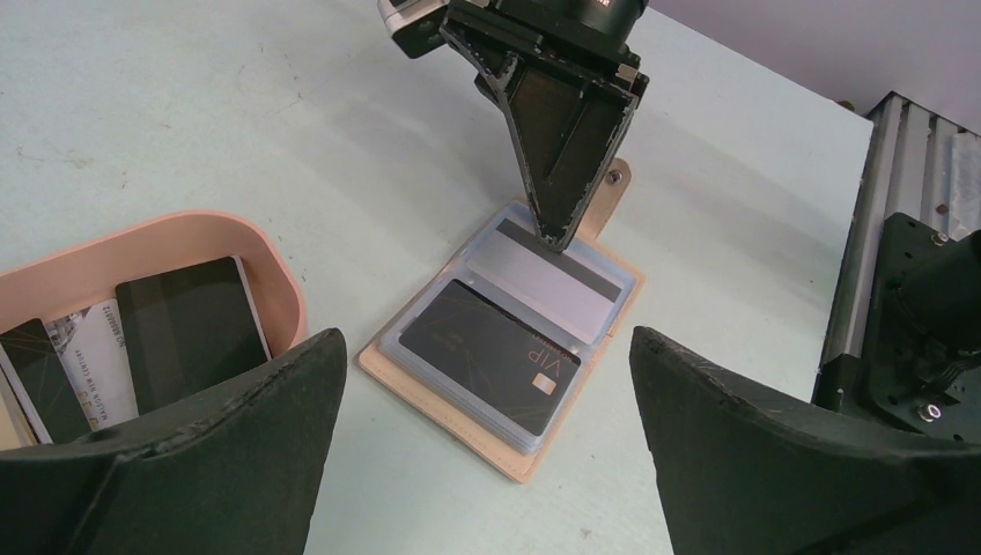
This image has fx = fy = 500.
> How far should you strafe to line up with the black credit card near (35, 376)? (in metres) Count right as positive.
-0.195
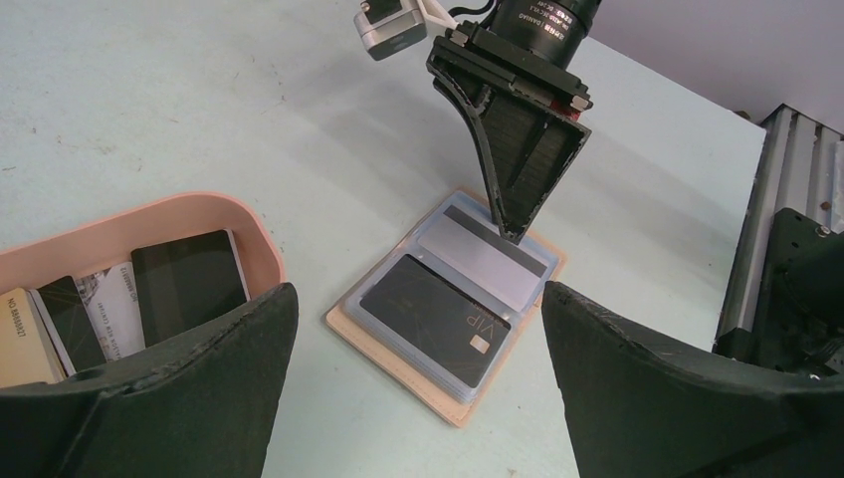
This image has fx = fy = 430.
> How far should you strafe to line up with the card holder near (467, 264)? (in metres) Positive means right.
+0.032
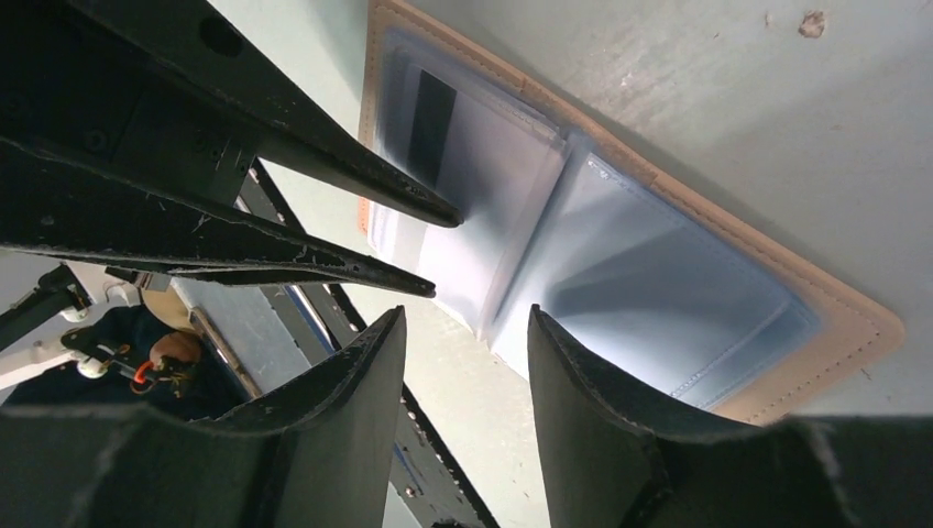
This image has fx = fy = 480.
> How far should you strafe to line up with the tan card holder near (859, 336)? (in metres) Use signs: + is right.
+0.084
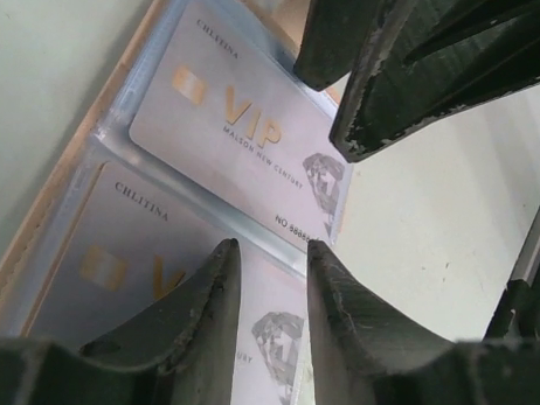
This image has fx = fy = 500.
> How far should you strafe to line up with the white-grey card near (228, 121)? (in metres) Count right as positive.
-0.014
